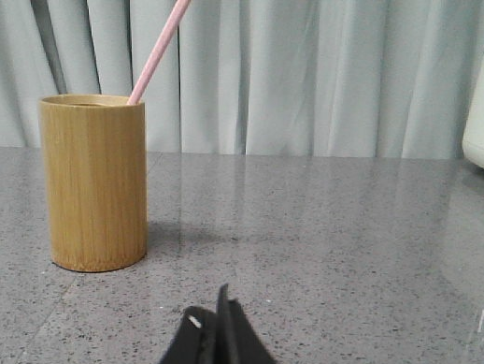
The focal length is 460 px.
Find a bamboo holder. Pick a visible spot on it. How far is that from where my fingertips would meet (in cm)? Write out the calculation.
Where the fingertips would meet: pixel (217, 340), depth ~ 11.7 cm
Bamboo holder: pixel (92, 133), depth ~ 32.8 cm
Ahead = object depth - fingertip depth = 32.8 - 11.7 = 21.1 cm
Right of the fingertips ~ -8.3 cm
Down from the fingertips ~ -8.9 cm
Total distance = sqrt(ahead**2 + right**2 + down**2) = sqrt(21.1**2 + (-8.3)**2 + (-8.9)**2) = 24.4 cm
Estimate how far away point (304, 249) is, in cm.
41.5
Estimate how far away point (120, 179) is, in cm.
34.9
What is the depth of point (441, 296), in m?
0.341
